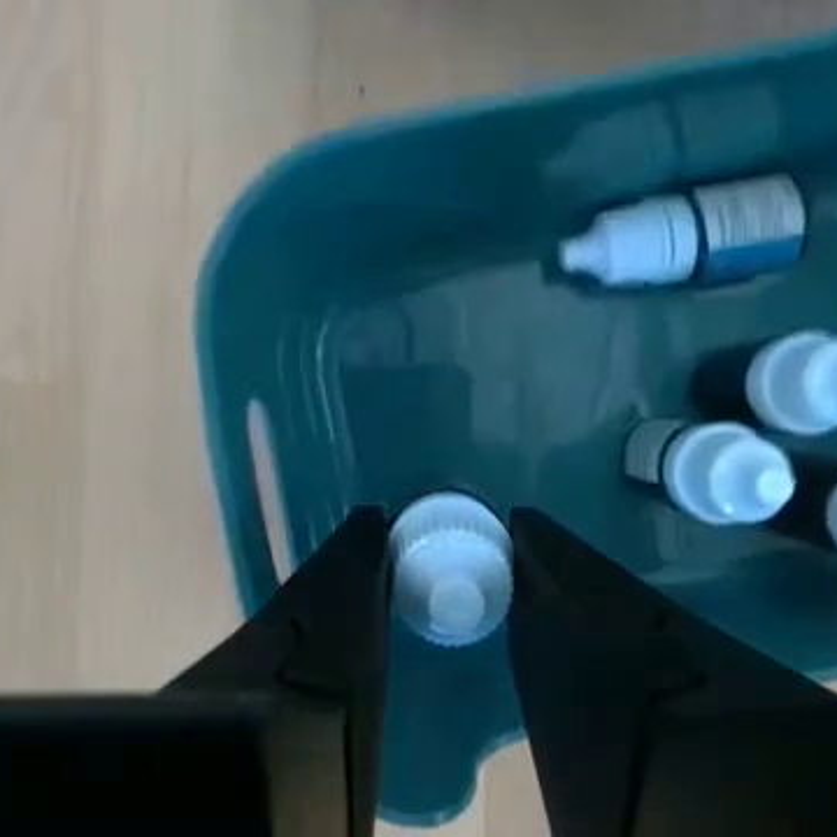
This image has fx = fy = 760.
Suppose two grippers wait at opposite side edges of the image. Which one, left or right, has the longer reach to the small white-capped bottle near (x=721, y=473)? -> left
Which way do you tap the white cap near (x=447, y=535), right or left in this view, to open the gap between it and the small white-capped bottle near (x=721, y=473)? -> left
